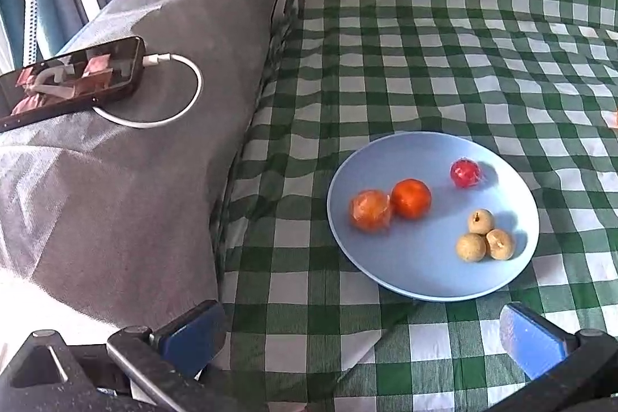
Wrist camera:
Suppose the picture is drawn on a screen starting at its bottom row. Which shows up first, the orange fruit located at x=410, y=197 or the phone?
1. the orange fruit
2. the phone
1
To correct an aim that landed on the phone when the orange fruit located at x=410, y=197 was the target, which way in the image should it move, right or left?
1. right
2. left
1
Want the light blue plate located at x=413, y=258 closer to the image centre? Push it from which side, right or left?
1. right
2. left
1
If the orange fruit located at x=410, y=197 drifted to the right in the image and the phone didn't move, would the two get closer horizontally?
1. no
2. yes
1
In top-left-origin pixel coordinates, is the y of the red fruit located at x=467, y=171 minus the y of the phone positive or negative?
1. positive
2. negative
1
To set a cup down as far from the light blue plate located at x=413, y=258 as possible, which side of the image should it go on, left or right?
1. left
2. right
1
